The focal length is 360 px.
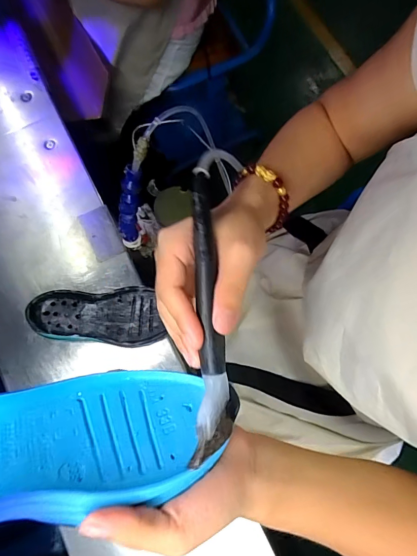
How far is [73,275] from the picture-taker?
55.6 cm

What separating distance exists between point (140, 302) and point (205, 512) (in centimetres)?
35.7

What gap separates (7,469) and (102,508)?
56 mm

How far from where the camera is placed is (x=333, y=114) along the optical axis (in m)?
0.325

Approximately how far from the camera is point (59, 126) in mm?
629

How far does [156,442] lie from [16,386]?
38.8 cm

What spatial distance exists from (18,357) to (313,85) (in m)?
1.420

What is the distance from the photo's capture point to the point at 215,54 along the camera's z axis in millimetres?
920

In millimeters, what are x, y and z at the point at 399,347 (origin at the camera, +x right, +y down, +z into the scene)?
(124, 45, 234)

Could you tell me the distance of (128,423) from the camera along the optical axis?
23.4 centimetres

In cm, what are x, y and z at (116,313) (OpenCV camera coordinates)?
(-13.4, 5.2, 52.4)

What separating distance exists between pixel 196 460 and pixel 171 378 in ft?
0.217

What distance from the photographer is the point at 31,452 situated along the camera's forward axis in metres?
0.205

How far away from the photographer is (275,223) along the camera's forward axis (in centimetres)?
31.7

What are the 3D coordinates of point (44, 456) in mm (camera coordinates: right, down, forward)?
(-93, 102, 205)

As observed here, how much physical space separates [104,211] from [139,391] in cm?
39.3

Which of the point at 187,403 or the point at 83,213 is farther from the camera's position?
the point at 83,213

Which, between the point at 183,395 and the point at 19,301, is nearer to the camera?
the point at 183,395

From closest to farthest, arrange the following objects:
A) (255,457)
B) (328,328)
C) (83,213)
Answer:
(255,457)
(328,328)
(83,213)

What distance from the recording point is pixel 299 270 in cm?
41.7

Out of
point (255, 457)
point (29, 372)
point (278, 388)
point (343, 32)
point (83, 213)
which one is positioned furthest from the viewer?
point (343, 32)

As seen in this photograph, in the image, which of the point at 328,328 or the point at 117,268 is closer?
the point at 328,328

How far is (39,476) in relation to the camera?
0.195m
